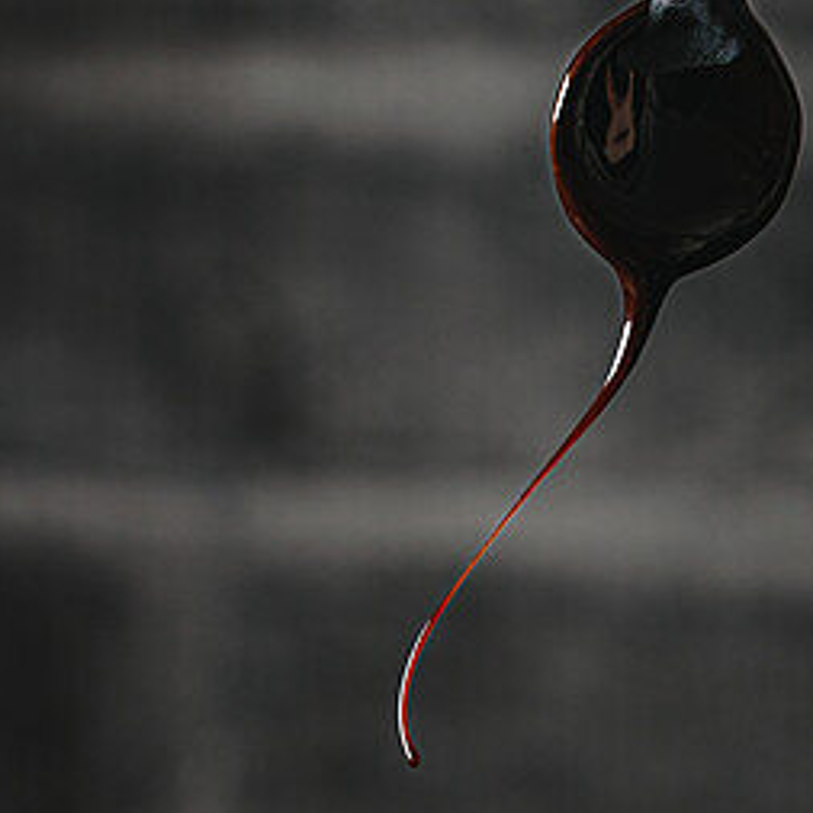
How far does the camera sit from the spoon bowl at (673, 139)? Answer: Roughly 0.626 metres from the viewpoint.
